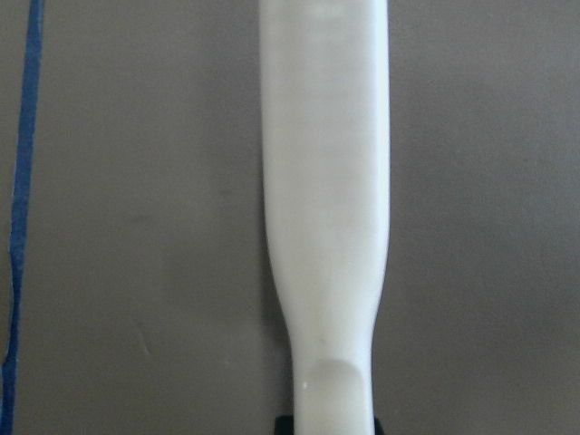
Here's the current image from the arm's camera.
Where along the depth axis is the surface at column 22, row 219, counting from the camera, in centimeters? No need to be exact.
24 centimeters from the camera.
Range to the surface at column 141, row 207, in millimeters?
The camera is 234 millimeters from the surface at column 141, row 207.
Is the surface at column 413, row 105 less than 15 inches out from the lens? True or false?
true
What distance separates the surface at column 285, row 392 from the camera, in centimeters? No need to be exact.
Estimated at 23 centimeters.
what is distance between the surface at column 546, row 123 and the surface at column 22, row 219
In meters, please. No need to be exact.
The distance is about 0.29 meters.
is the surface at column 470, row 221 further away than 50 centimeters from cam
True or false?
false
